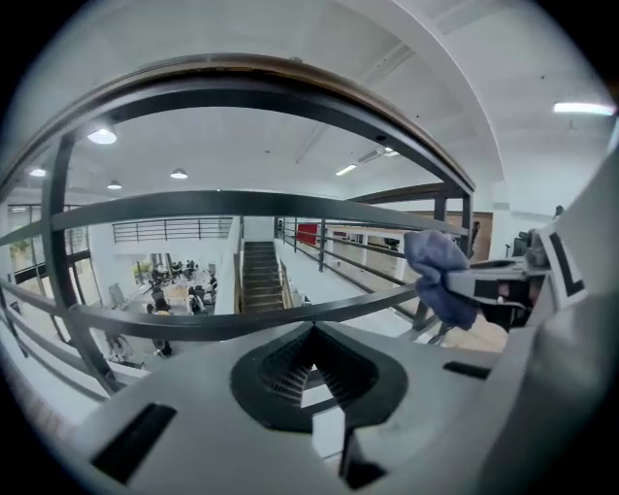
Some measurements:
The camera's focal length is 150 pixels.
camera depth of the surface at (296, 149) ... 4.95m
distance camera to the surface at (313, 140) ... 4.04m
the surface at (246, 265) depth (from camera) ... 5.06m
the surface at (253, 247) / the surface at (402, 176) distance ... 6.31m
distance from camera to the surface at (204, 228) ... 5.50m
